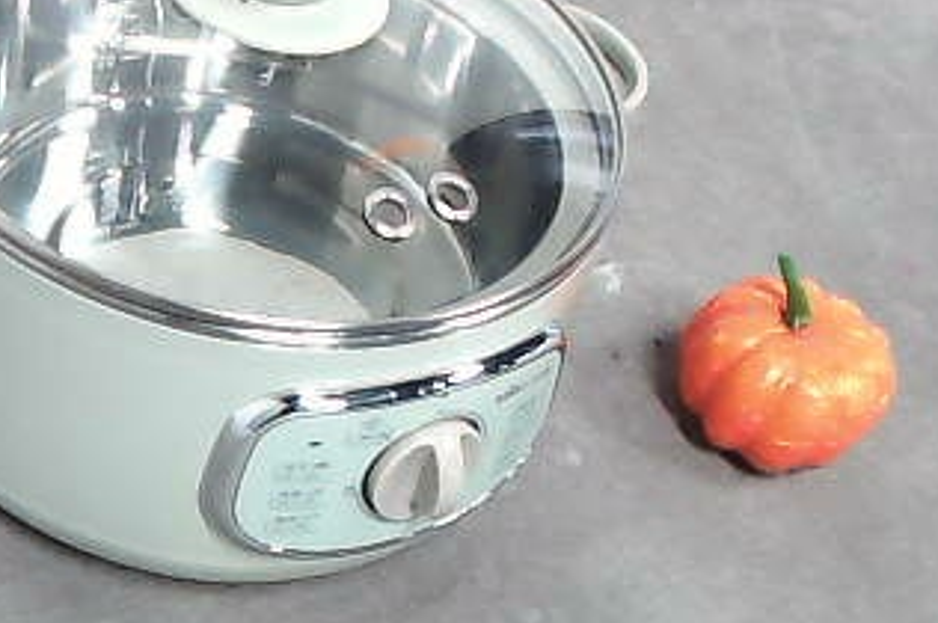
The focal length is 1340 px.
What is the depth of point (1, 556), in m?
0.464
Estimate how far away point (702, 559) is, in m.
0.523
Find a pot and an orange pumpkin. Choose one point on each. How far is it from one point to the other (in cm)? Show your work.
Pot: at (238, 161), depth ≈ 53.2 cm
Orange pumpkin: at (785, 369), depth ≈ 52.0 cm
Difference in the image plane ≈ 22.7 cm
Depth difference = 53.2 - 52.0 = 1.2 cm
Straight-line distance = sqrt(difference in the image plane^2 + depth difference^2) = sqrt(22.7^2 + 1.2^2) = 22.7 cm
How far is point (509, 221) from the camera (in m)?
0.479
